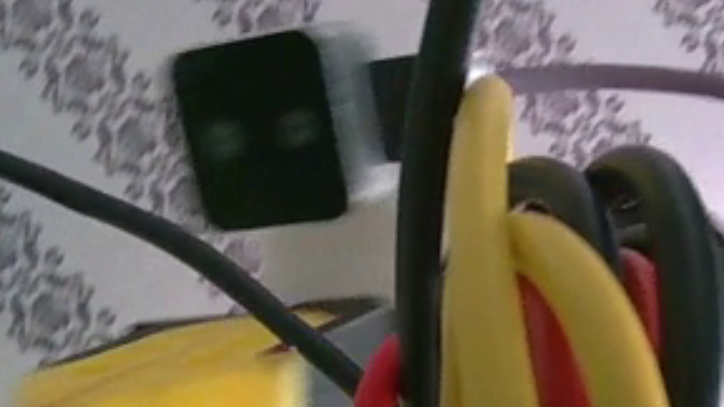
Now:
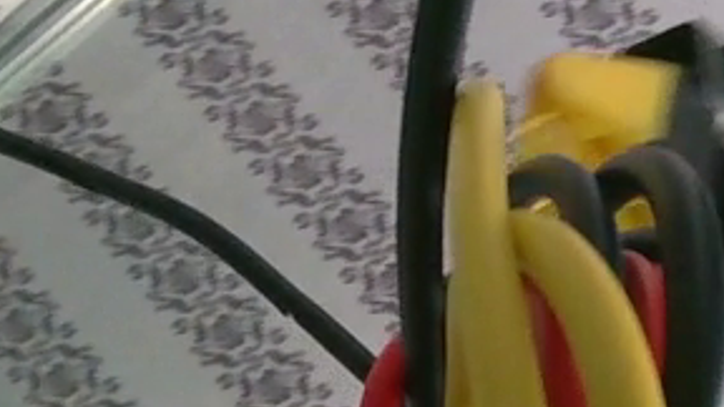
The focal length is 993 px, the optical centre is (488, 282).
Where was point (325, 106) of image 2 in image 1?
[107, 2]
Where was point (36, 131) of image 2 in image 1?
out of view
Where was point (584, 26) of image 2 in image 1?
out of view
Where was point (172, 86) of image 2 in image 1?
out of view
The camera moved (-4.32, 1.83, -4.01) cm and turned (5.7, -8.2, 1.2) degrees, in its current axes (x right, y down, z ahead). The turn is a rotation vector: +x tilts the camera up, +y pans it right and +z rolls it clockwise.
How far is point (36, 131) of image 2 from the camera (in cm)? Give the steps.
In image 1: out of view, so can't triangulate
Depth ≈ 83.4 cm
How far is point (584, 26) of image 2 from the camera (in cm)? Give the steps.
In image 1: out of view, so can't triangulate
Depth ≈ 81.6 cm
